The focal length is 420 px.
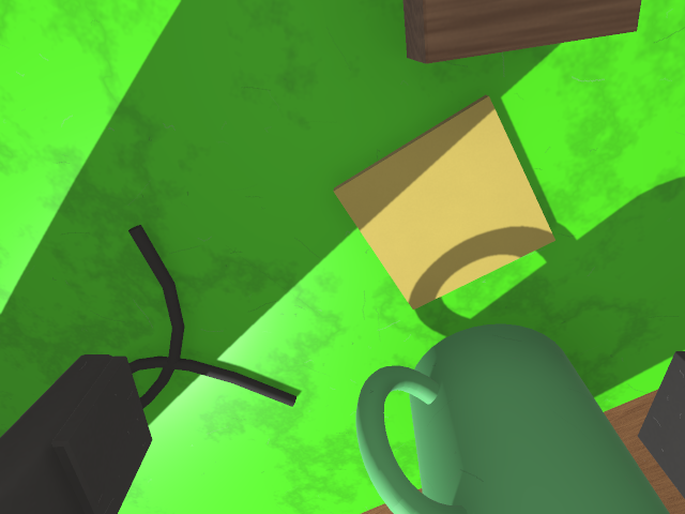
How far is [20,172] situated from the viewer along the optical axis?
6.64 inches

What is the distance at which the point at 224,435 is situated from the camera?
0.766 feet

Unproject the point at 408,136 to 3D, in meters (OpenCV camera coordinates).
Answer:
(0.024, -0.045, 0.156)

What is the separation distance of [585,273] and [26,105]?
0.761ft

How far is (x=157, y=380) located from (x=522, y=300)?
17.9 centimetres

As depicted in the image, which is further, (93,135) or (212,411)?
(212,411)

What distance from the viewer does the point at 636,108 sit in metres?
0.149

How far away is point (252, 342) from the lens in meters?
0.203

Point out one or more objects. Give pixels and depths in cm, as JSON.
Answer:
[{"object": "tile", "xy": [447, 206], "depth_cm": 16.3}, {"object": "mug", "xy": [500, 433], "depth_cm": 14.3}]

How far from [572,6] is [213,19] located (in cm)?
10.9

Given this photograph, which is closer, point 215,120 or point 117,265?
point 215,120

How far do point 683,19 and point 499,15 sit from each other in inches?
3.44

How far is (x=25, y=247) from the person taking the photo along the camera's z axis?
184 mm

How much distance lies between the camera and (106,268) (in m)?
0.187

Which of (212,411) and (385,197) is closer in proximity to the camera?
(385,197)

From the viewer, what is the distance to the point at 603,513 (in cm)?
11.5

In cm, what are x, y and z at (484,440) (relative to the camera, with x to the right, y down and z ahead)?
(4.9, 6.3, 14.4)

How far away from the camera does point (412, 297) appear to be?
0.183m
